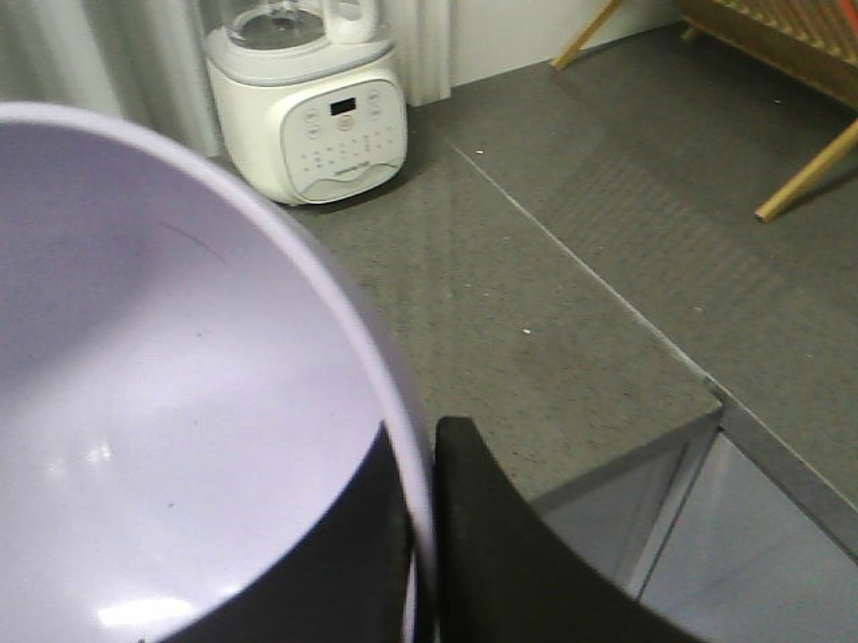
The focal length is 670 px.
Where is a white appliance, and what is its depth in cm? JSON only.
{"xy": [309, 94], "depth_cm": 69.8}
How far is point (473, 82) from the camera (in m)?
1.05
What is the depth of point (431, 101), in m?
1.01
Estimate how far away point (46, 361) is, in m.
0.16
